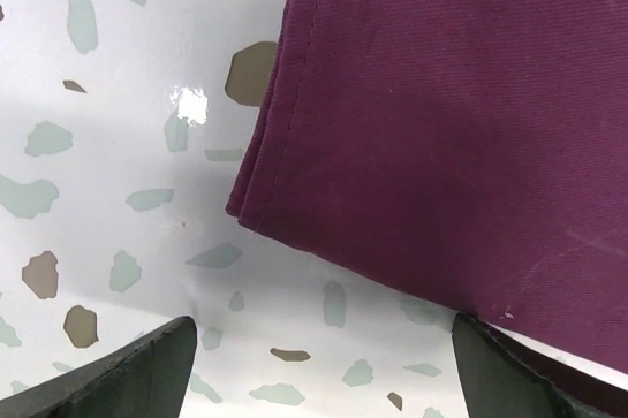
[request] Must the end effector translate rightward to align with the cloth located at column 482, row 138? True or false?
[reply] true
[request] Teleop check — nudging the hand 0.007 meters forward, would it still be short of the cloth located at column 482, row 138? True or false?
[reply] true
